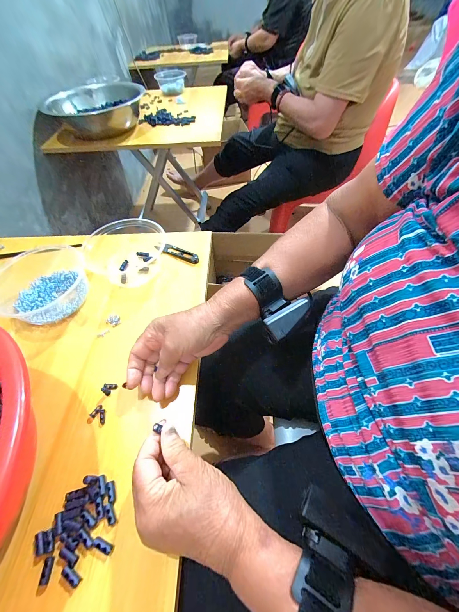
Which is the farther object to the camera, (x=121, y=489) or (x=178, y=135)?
(x=178, y=135)

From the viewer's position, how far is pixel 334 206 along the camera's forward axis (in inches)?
12.14

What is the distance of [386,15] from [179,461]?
3.322 feet

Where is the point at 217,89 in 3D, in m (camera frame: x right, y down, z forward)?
(-0.050, -0.940, 1.089)

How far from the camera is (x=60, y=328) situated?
39.1cm

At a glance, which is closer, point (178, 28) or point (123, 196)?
point (123, 196)

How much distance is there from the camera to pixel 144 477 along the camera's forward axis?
8.74 inches

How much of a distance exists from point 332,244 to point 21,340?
1.530 ft

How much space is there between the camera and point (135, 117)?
823mm

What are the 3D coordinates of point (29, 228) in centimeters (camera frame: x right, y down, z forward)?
(-63.5, -24.8, 79.8)

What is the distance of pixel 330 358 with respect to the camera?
0.282 m

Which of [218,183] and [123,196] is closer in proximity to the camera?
[123,196]

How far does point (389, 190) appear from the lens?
0.750ft

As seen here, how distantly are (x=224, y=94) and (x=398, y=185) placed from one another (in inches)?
47.81

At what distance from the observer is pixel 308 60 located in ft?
2.617

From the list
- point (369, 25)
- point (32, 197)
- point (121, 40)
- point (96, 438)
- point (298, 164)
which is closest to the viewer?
point (96, 438)

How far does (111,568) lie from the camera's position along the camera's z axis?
23.5cm

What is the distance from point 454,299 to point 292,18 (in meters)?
1.990

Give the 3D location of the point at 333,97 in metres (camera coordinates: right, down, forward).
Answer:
(0.294, -0.590, 0.709)

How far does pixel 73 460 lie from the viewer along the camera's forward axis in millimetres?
283

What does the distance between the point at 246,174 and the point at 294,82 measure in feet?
2.305

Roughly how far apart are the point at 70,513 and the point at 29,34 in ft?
3.948

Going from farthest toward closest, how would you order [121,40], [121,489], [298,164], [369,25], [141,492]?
[121,40], [298,164], [369,25], [121,489], [141,492]
